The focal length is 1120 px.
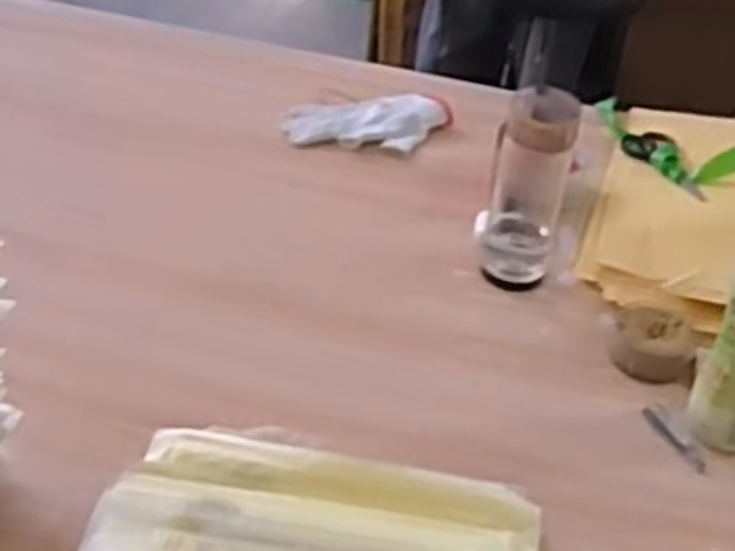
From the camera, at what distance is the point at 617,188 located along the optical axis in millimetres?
1241

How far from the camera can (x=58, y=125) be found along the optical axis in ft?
3.915

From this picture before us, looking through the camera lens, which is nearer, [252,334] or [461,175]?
[252,334]

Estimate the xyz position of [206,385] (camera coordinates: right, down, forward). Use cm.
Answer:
(-15.2, 10.4, 104.7)

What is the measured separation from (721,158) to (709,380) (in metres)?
0.419

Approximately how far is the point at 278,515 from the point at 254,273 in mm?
386

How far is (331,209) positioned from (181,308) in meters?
0.206

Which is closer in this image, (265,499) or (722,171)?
(265,499)

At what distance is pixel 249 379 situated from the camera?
106.5 centimetres

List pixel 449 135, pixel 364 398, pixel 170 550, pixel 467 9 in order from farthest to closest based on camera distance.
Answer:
pixel 467 9 → pixel 449 135 → pixel 364 398 → pixel 170 550

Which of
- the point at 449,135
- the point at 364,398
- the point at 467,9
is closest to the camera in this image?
the point at 364,398

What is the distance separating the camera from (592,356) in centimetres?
102.8

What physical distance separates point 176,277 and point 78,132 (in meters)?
0.205

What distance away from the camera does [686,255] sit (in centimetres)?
112.2

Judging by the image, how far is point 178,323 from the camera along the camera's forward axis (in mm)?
1096

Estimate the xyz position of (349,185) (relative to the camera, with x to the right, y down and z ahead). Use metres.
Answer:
(-0.020, -0.100, 1.230)

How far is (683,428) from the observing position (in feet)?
3.096

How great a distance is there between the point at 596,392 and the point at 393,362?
0.197m

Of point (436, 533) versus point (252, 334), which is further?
point (252, 334)

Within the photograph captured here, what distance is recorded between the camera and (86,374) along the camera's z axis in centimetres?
100.8

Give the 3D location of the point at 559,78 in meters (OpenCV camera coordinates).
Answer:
(0.425, -0.436, 2.475)

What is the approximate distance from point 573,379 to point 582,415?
4.0 centimetres

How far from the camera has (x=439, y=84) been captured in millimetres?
1367
